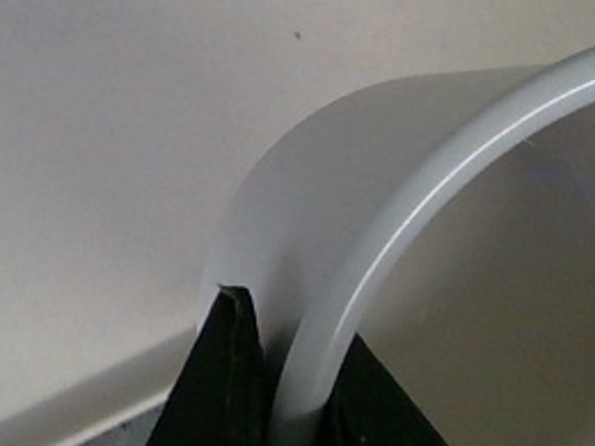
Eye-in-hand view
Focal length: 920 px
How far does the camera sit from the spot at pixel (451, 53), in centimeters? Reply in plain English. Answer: The camera is separated from the spot at pixel (451, 53) by 25.0 centimeters.
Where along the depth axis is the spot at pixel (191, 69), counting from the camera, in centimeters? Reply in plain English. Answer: Looking through the camera, the spot at pixel (191, 69) is about 23.4 centimeters away.
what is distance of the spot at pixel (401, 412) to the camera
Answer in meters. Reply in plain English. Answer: The range from the camera to the spot at pixel (401, 412) is 0.082 meters.
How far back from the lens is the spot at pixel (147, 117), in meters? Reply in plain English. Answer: The estimated depth of the spot at pixel (147, 117) from the camera is 0.231 meters.
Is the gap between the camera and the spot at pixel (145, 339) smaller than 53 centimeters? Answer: yep
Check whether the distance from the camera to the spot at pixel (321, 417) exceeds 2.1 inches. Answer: yep
